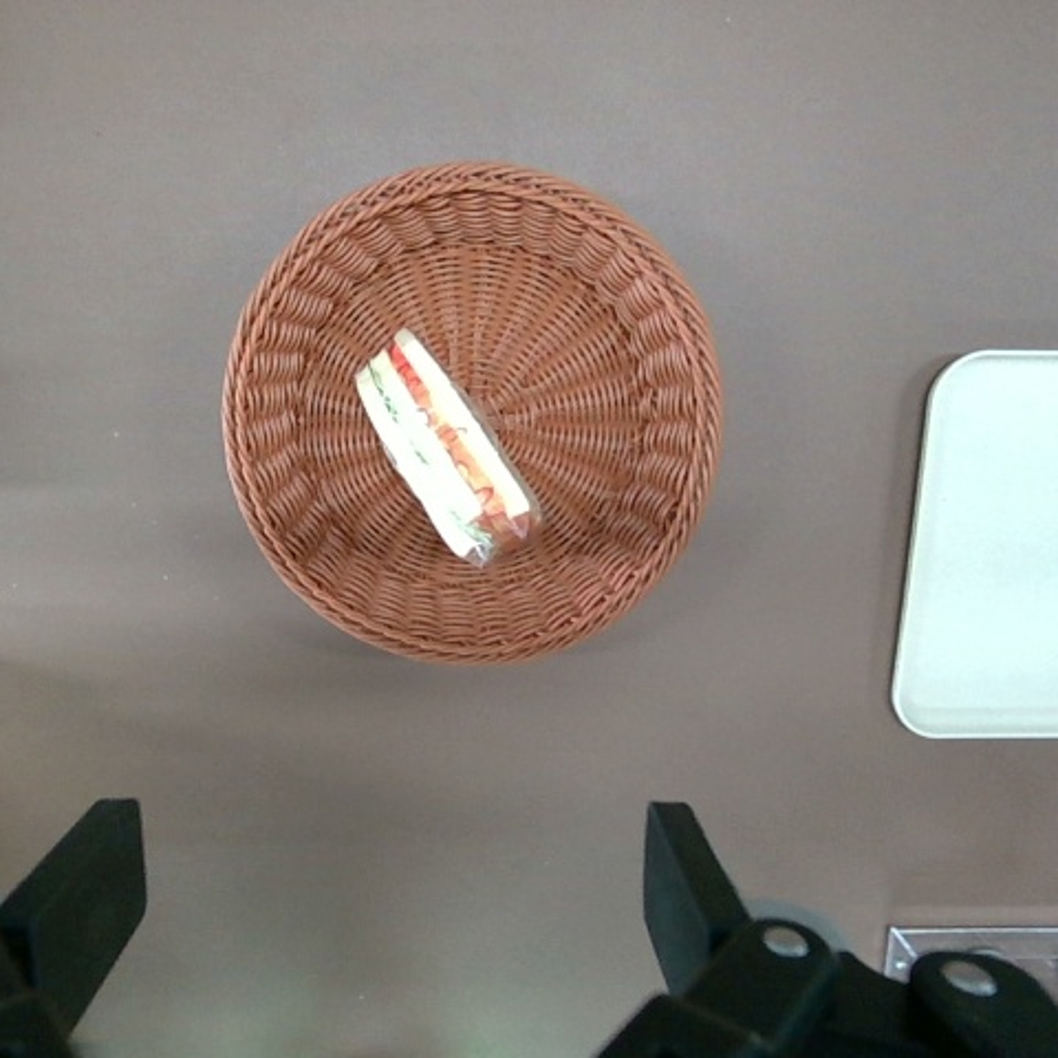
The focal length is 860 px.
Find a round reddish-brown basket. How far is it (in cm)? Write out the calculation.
Location: (549, 307)
Endpoints: (471, 164), (471, 662)
Span in pixels = 662 - 164 = 498 px
Real span ≈ 28.9 cm
Depth = focal length * real span / span in pixels = 860 * 28.9 / 498 = 49.9 cm
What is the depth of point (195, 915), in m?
0.635
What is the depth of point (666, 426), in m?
0.524
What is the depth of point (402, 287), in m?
0.526
